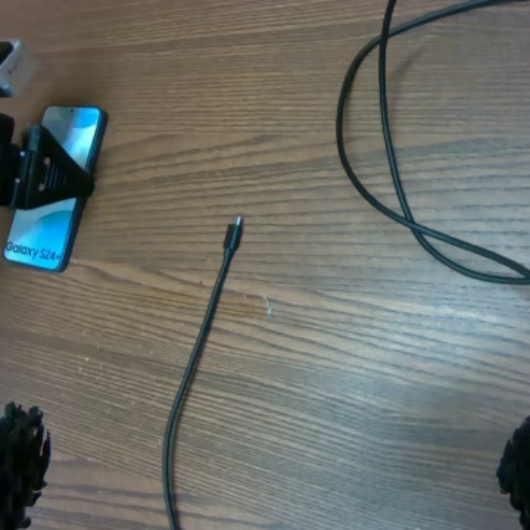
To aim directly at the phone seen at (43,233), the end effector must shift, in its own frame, down.
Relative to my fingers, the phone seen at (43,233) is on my left.
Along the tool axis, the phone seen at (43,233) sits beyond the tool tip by 0.34 meters.
